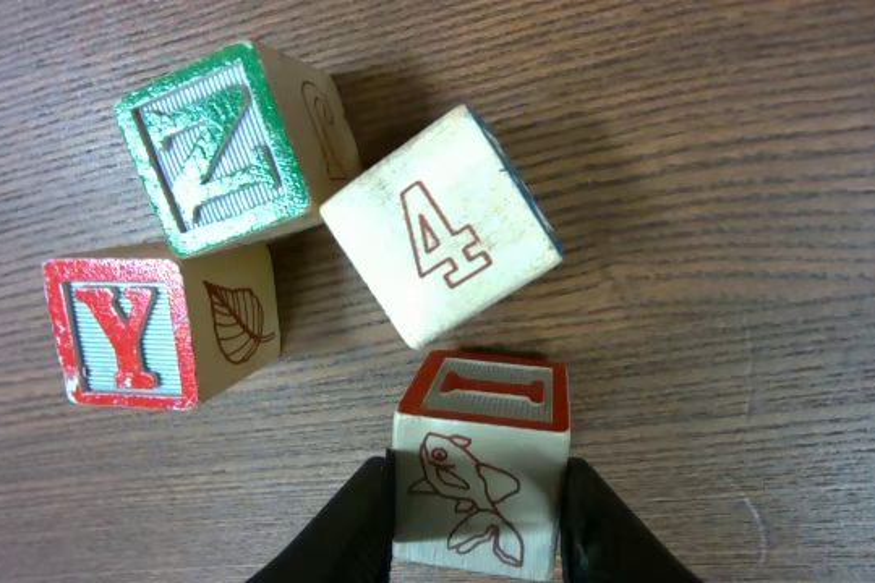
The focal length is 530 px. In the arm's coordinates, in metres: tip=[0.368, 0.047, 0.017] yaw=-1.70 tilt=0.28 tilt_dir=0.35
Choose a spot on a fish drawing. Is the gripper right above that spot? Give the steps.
Fish drawing: at (460, 478)
Going straight down, the gripper lands at: (478, 483)
Offset right in the picture ≈ -0.002 m
Offset up in the picture ≈ 0.004 m
Picture right, in the arm's axes = (cos(yaw), sin(yaw)) = (cos(-1.70), sin(-1.70)) = (-0.129, -0.992)
Picture up, in the arm's axes = (-sin(yaw), cos(yaw)) = (0.992, -0.129)
Move = offset right × picture right + offset up × picture up = -0.002 × (-0.129, -0.992) + 0.004 × (0.992, -0.129) = (0.004, 0.001) m
New position = tip + move = (0.368, 0.047) + (0.004, 0.001) = (0.372, 0.048) m
Length of the move = √(0.004² + 0.001²) = 0.004 m
Lined up (within 0.02 m)? 0.004 < 0.02, so yes
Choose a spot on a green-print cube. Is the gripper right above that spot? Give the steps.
Green-print cube: at (234, 127)
Going straight down, the gripper lands at: (478, 483)
Offset right in the picture ≈ -0.041 m
Offset up in the picture ≈ 0.062 m
Picture right, in the arm's axes = (cos(yaw), sin(yaw)) = (cos(-1.70), sin(-1.70)) = (-0.129, -0.992)
Picture up, in the arm's axes = (-sin(yaw), cos(yaw)) = (0.992, -0.129)
Move = offset right × picture right + offset up × picture up = -0.041 × (-0.129, -0.992) + 0.062 × (0.992, -0.129) = (0.067, 0.033) m
New position = tip + move = (0.368, 0.047) + (0.067, 0.033) = (0.435, 0.080) m
Length of the move = √(0.067² + 0.033²) = 0.075 m
Lined up (within 0.02 m)? 0.075 ≥ 0.02, so no
